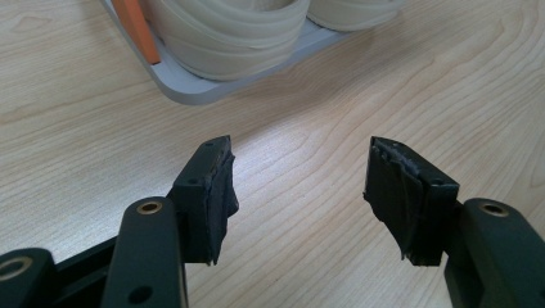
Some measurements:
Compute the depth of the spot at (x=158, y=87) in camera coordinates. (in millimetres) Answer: 174 millimetres
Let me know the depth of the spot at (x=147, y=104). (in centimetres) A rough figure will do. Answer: 17 centimetres
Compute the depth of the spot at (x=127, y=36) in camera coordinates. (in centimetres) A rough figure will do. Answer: 18 centimetres
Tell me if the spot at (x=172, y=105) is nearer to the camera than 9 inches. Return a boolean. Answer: True
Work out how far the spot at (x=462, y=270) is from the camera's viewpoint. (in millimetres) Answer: 67 millimetres
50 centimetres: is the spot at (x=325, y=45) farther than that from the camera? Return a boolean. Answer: False
